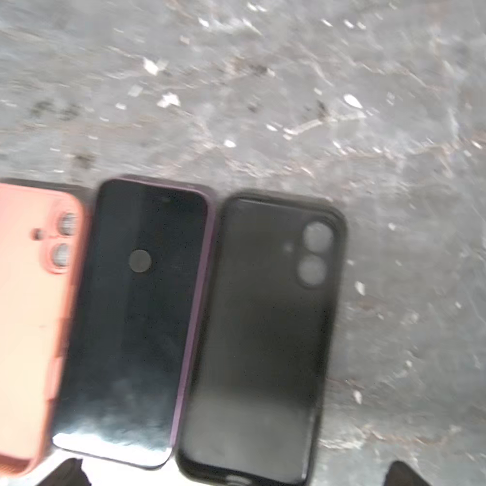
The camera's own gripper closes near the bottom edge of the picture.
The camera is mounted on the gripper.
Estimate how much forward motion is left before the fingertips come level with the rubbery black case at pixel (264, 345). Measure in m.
Roughly 0.090 metres

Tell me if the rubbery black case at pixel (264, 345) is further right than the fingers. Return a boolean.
True

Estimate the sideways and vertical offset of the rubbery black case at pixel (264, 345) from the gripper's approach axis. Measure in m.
Right by 0.013 metres; down by 0.021 metres

